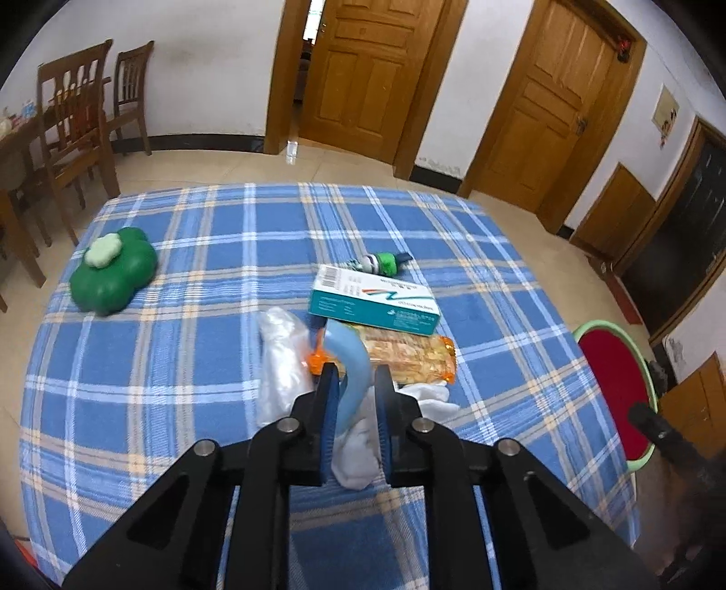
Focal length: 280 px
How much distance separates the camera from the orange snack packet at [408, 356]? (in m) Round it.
approximately 0.17 m
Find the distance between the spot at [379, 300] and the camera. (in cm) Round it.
approximately 18 cm
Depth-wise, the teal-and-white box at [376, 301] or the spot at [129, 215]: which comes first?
the teal-and-white box at [376, 301]
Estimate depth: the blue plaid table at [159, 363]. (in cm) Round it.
approximately 15 cm
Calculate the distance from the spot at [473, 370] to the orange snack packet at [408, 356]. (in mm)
approximately 69 mm
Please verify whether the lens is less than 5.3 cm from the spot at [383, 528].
no
